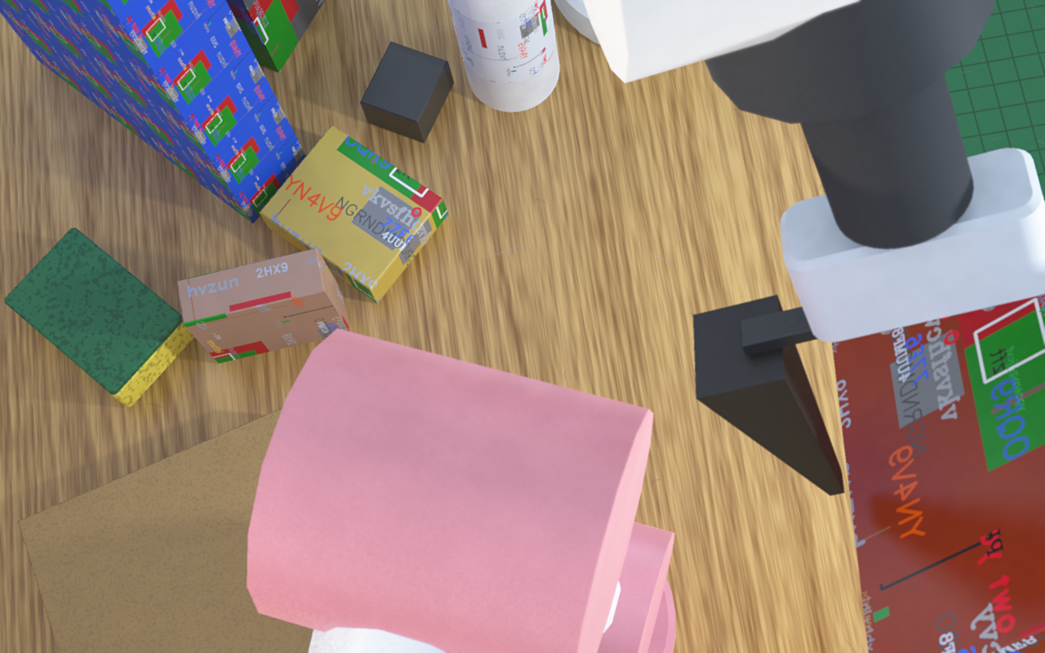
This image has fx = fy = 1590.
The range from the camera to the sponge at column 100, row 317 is 962 mm.
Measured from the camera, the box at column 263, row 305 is 910 mm away.
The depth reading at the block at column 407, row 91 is 996 mm.
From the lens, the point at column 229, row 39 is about 858 mm away.
